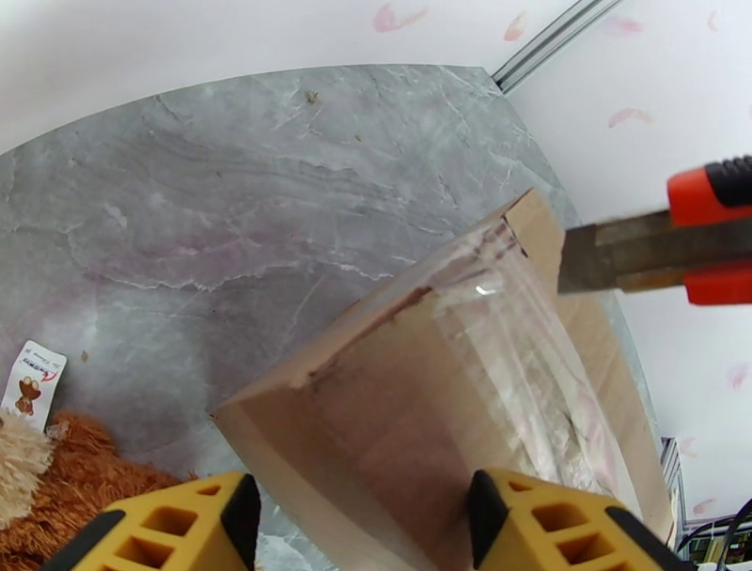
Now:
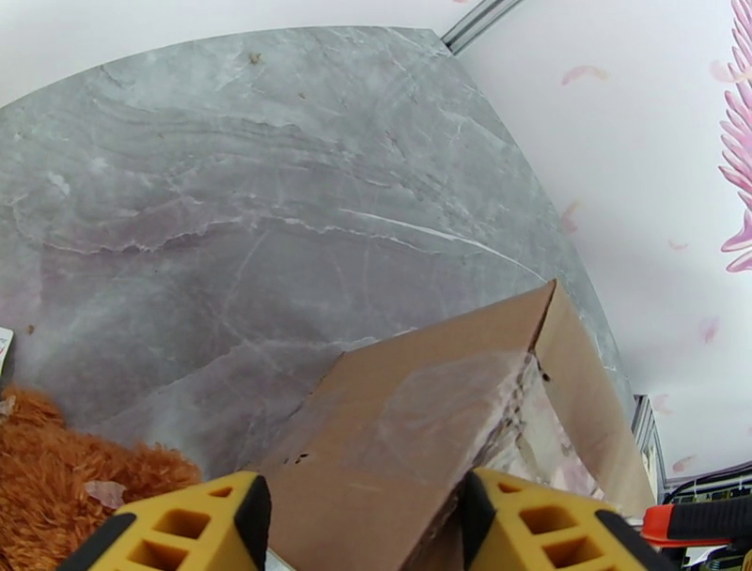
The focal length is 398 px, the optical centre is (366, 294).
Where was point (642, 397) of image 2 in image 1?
[669, 440]
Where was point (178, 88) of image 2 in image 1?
[236, 125]
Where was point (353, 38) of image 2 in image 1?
[408, 78]
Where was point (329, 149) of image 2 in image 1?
[384, 195]
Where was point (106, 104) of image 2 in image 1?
[163, 137]
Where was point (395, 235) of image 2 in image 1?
hidden
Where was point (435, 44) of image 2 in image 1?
[486, 83]
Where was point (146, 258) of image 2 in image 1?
[204, 298]
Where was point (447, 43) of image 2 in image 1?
[498, 81]
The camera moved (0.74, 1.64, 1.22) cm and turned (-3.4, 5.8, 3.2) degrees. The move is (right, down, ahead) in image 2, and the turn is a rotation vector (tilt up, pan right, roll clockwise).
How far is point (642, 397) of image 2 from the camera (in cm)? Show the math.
In image 1: (669, 440)
Lens distortion: too large to triangulate
Depth ~ 59.8 cm
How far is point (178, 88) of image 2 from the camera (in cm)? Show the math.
In image 1: (236, 125)
Lens distortion: too large to triangulate
Depth ~ 24.4 cm
